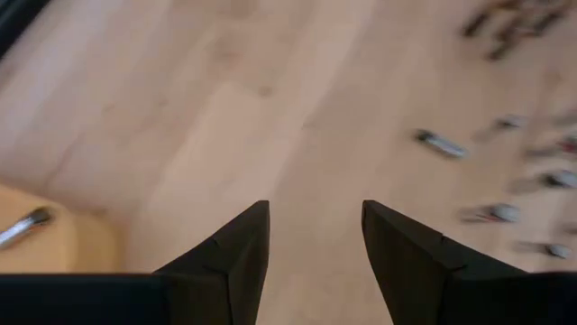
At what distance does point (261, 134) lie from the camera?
27.0 cm

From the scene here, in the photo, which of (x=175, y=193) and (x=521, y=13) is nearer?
(x=175, y=193)

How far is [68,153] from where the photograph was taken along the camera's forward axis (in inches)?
10.42

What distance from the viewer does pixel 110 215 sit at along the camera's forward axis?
0.253m

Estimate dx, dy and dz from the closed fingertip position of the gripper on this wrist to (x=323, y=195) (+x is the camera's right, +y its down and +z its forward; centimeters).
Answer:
(1.8, 0.7, 14.9)

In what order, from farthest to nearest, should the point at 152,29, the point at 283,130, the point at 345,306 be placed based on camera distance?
the point at 152,29 > the point at 283,130 > the point at 345,306

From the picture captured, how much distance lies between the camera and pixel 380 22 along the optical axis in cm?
29.7

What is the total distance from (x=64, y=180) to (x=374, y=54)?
31.3 cm

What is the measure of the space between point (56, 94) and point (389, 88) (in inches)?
12.62

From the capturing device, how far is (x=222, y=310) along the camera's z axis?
5.6 cm

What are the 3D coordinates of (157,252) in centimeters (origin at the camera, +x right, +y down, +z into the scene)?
(-11.4, 7.4, 24.7)

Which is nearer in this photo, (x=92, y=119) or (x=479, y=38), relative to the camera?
(x=92, y=119)

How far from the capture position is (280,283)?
0.797 ft

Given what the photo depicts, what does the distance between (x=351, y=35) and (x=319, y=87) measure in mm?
66

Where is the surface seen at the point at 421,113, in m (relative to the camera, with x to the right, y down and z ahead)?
(0.124, -0.049, 0.276)

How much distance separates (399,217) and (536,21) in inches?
13.24

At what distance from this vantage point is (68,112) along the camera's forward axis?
10.76 inches

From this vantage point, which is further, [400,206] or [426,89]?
[426,89]

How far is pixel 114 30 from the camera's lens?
0.959ft

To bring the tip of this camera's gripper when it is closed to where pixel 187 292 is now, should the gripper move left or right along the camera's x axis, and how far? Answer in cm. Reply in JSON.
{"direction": "left", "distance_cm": 2.5}

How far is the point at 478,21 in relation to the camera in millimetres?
277

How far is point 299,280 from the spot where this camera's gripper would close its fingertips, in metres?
0.155

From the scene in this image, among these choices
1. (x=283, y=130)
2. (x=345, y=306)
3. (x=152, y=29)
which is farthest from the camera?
(x=152, y=29)

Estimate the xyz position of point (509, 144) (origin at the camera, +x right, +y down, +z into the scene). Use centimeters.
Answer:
(20.5, -1.9, 27.0)

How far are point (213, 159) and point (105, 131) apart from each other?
0.347 ft

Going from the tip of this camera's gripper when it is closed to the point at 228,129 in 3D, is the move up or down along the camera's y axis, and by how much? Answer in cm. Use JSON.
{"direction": "up", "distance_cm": 5.2}

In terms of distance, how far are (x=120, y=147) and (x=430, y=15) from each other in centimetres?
33.3
